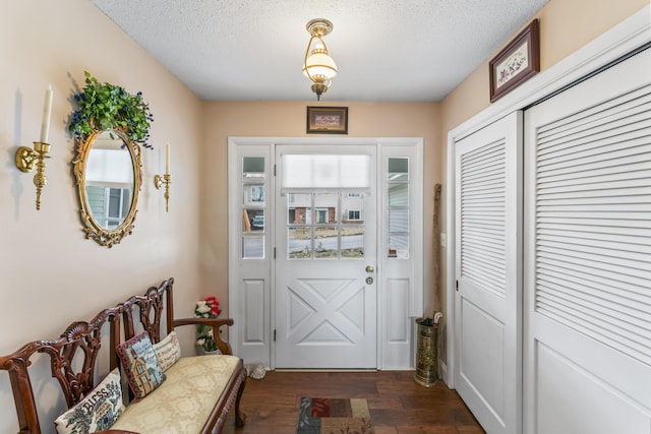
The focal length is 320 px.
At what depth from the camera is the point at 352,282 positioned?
9.73ft

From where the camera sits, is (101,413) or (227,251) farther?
(227,251)

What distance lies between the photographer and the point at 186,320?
2.25m

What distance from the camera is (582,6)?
1.33 meters

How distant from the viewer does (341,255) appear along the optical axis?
296 cm

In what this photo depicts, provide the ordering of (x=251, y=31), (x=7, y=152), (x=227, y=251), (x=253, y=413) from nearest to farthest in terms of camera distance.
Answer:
(x=7, y=152)
(x=251, y=31)
(x=253, y=413)
(x=227, y=251)

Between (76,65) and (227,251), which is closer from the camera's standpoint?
(76,65)

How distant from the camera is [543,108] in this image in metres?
1.61

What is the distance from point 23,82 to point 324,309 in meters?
2.51

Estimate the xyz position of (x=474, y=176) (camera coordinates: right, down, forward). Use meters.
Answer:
(1.08, -0.30, 2.30)

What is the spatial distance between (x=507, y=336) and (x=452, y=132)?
1.59 m

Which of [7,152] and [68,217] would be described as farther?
[68,217]

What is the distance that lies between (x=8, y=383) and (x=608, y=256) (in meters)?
2.33

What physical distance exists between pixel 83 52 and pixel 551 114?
7.48 feet

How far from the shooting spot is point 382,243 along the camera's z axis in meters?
2.94

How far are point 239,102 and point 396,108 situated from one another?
4.71 feet

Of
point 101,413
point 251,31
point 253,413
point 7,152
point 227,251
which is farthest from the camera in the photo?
point 227,251

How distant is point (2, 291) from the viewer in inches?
44.8

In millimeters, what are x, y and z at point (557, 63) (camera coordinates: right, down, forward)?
(1064, -703, 1449)

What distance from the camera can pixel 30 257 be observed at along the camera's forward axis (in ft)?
4.05

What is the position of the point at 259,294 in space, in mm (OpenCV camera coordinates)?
(-613, 722, 2957)

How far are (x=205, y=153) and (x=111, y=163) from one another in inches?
50.4

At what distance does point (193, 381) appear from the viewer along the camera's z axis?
1.78 meters
